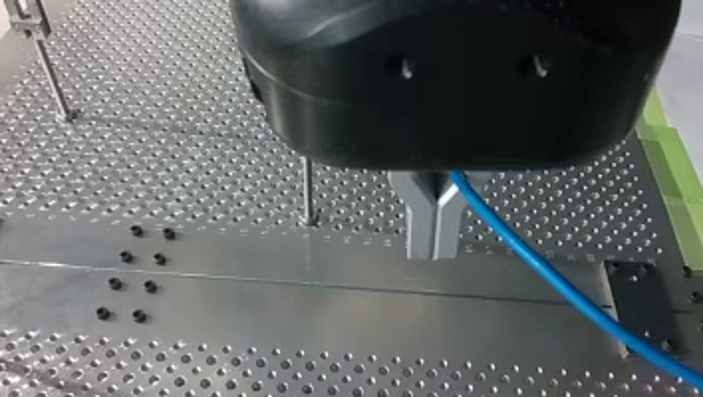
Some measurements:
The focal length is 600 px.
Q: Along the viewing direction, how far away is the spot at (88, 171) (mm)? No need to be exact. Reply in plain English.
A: Approximately 635 mm.
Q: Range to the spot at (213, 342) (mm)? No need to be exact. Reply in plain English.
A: The camera is 507 mm from the spot at (213, 342).
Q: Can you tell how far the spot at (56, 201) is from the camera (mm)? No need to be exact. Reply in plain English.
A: That's 605 mm.
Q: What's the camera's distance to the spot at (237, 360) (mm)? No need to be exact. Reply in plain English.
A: About 499 mm from the camera.
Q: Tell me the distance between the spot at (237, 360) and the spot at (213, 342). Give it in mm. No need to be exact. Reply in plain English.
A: Just about 26 mm.
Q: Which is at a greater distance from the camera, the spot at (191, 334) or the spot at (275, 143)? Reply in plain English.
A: It's the spot at (275, 143).
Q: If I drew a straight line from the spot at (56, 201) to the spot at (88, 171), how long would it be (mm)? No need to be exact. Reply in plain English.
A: Roughly 46 mm in a straight line.
